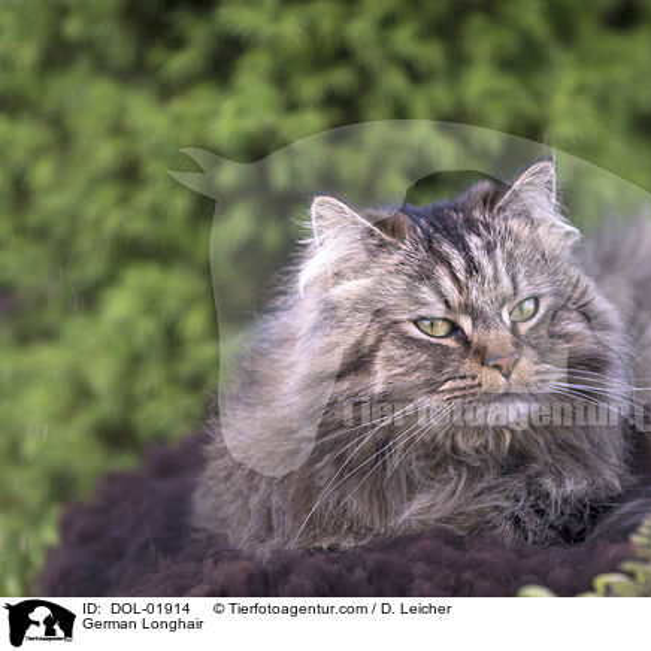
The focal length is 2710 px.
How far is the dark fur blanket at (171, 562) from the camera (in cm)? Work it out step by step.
Opposite edges: (47, 554), (626, 551)
Real size ≈ 27.3 cm
Size in pixels = √((626 − 47)² + (554 − 551)²) = 579 px
Depth = focal length × real size / size in pixels = 2710 × 27.3 / 579 = 127.8 cm
